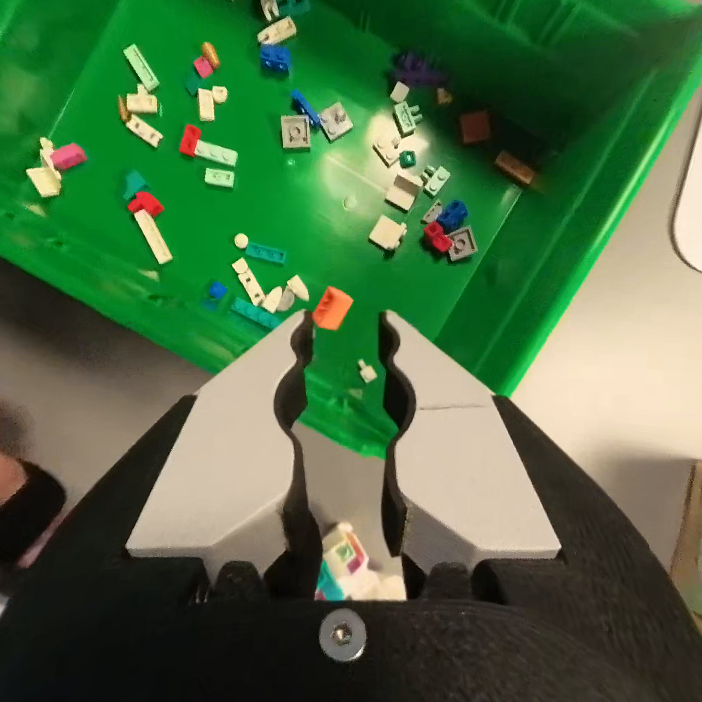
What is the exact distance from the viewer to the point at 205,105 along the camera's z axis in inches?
9.25

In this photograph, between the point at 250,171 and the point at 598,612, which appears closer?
the point at 598,612

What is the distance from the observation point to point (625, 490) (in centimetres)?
26.2

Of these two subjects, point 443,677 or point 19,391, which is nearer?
point 443,677

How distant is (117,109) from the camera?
0.784ft

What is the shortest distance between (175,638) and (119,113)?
28.2 centimetres

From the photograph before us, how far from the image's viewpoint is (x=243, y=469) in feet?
0.252

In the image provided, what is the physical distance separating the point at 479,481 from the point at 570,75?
0.721 ft

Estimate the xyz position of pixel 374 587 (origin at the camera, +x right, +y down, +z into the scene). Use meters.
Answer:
(0.014, 0.136, 0.234)

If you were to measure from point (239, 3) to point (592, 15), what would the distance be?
0.620ft

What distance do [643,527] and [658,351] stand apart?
0.114 metres

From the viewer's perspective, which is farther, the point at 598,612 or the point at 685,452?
the point at 685,452

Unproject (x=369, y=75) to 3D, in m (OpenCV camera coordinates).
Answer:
(0.011, -0.163, 0.242)

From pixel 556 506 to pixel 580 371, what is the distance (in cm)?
21.8

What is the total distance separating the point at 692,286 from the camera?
0.256m

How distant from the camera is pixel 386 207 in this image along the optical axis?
0.809 ft

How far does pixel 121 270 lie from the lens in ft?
0.665

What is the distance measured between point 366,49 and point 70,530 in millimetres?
277

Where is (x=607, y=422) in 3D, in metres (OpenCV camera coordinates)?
(0.163, 0.046, 0.260)

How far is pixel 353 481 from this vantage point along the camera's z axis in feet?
0.851

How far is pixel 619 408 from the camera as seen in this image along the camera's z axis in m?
0.259
